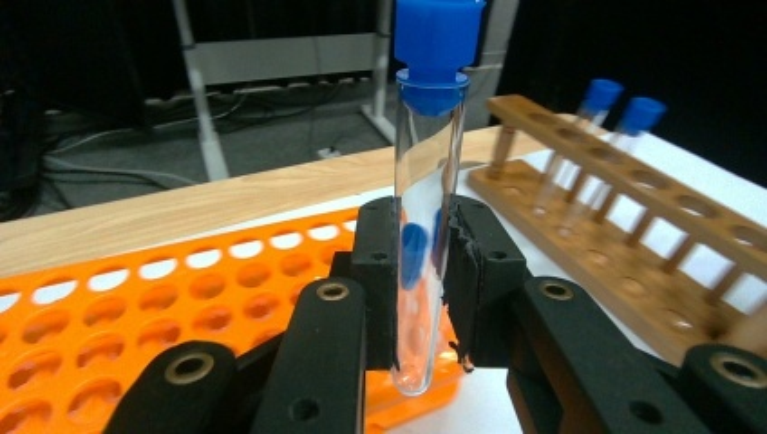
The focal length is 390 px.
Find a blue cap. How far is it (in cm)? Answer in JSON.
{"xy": [646, 109], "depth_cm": 22.5}
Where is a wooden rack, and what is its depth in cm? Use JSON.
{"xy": [677, 313], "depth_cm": 25.0}
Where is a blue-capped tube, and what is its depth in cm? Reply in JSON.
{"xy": [438, 22], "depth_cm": 5.8}
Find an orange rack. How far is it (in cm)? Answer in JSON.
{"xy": [94, 313], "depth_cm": 18.2}
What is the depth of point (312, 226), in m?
0.24
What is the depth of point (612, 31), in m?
1.06
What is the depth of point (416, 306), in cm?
9.2
